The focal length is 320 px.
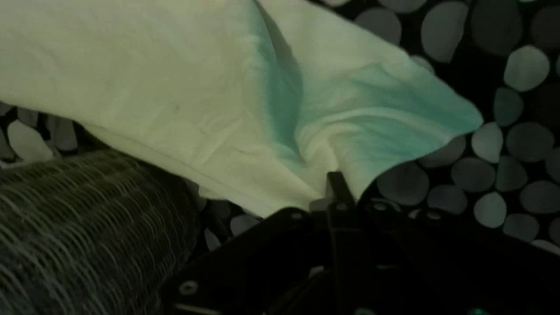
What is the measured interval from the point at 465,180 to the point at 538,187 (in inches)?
1.90

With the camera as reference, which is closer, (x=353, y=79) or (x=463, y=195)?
(x=353, y=79)

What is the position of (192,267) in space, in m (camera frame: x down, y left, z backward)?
(0.032, 0.026, -0.093)

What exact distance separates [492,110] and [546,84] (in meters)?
0.035

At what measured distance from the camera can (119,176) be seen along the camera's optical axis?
1.164ft

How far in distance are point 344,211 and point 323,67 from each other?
4.81 inches

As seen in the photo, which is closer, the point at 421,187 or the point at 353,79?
the point at 353,79

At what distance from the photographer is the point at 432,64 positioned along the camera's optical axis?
9.75 inches

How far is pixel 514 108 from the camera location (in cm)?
23.3

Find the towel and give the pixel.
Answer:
(175, 104)

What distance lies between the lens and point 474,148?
0.253 m

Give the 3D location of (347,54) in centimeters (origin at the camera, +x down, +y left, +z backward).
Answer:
(-6.7, -4.1, -20.5)

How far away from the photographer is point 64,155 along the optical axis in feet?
1.652

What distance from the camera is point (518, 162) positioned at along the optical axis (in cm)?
24.2

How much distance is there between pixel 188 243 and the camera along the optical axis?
1.270ft

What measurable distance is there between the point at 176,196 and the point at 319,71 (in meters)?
0.257

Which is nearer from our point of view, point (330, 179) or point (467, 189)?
point (330, 179)

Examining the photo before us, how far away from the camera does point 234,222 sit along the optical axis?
0.394m
